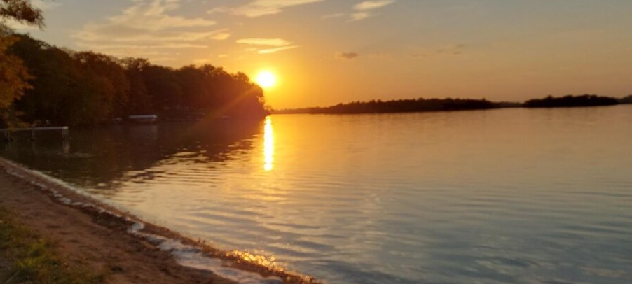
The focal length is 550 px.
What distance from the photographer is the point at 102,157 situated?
141ft

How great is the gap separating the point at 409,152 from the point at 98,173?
2259 cm

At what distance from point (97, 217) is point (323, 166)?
743 inches

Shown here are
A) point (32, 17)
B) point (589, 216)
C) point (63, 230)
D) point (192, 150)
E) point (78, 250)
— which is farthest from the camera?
point (192, 150)

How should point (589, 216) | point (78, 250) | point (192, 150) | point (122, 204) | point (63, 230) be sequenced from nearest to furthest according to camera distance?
point (78, 250)
point (63, 230)
point (589, 216)
point (122, 204)
point (192, 150)

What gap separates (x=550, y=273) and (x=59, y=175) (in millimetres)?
27063

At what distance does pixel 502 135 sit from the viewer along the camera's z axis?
197ft

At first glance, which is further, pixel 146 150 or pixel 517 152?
pixel 146 150

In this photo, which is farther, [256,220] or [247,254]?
[256,220]

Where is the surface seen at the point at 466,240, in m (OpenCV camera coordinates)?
(3.93, 2.56, 14.24)

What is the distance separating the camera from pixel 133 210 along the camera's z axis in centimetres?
1974

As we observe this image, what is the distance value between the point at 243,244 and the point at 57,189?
12.6m

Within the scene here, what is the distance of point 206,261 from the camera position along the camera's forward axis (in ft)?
38.9

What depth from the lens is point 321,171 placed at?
3113 cm

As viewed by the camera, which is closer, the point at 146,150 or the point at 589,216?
the point at 589,216

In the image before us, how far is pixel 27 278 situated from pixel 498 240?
10.6 m

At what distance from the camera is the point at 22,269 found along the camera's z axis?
9.05 metres

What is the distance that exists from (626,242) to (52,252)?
13.2 meters

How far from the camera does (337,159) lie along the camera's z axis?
3872cm

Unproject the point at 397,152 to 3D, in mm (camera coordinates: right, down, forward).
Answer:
(6307, 835, 42249)

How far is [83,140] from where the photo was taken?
6669 cm

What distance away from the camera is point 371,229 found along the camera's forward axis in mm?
15798

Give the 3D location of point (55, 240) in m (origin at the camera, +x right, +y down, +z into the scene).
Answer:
(-5.67, 2.15, 12.09)
